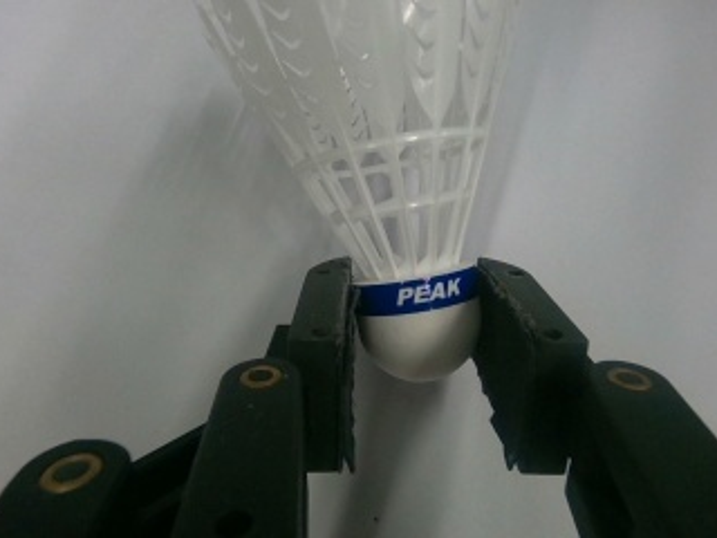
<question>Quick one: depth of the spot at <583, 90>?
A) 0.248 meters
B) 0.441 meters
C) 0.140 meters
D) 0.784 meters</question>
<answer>C)</answer>
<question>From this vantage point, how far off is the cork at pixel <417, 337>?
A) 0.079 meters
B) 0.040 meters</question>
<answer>A)</answer>
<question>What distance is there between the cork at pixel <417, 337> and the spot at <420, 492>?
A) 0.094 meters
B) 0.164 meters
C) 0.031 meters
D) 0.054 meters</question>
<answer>D)</answer>
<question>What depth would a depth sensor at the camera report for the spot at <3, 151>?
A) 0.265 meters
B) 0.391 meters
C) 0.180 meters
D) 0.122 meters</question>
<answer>D)</answer>
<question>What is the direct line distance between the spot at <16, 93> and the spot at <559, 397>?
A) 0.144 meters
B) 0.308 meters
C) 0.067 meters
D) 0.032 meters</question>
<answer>A)</answer>
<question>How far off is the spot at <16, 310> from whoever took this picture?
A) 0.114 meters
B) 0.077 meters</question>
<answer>A)</answer>
